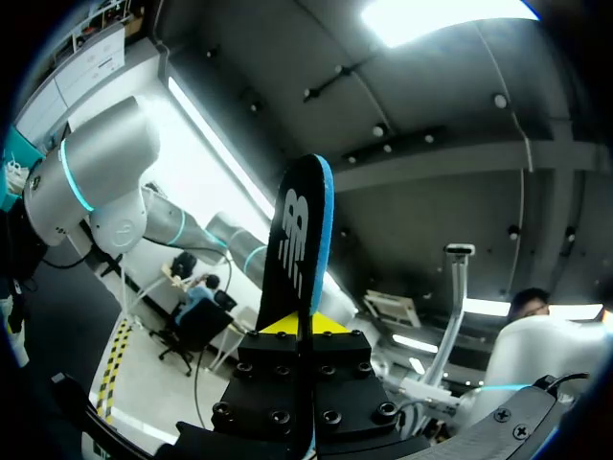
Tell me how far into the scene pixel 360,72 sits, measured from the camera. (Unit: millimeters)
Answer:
It's roughly 1577 millimeters from the lens.
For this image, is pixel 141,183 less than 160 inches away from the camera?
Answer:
Yes
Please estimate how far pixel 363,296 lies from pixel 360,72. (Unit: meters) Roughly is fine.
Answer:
I'd say 4.01 meters.
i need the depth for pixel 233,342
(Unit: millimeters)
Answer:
Around 2527 millimeters.
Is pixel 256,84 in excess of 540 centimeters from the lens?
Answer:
No
